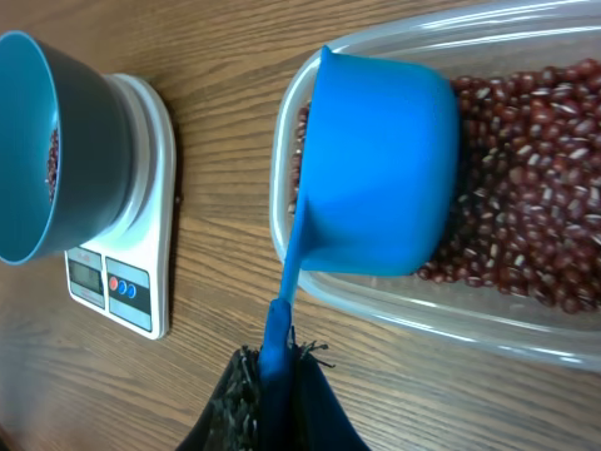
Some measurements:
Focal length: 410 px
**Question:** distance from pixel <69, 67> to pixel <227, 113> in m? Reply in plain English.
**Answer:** From pixel <69, 67> to pixel <227, 113> it is 0.108 meters.

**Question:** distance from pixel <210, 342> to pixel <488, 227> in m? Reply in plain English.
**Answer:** From pixel <210, 342> to pixel <488, 227> it is 0.226 meters.

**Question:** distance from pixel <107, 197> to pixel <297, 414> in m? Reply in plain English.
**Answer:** From pixel <107, 197> to pixel <297, 414> it is 0.262 meters.

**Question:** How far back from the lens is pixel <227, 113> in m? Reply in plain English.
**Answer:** In camera coordinates, pixel <227, 113> has a depth of 0.303 meters.

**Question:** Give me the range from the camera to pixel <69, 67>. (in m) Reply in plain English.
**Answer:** Pixel <69, 67> is at a depth of 0.260 meters.

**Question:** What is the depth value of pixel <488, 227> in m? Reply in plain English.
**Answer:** Pixel <488, 227> is at a depth of 0.180 meters.

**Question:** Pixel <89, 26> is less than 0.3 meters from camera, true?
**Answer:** No

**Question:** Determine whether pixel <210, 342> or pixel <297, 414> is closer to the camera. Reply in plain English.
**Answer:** Comparing pixel <210, 342> and pixel <297, 414>, the smaller distance from the camera belongs to pixel <297, 414>.

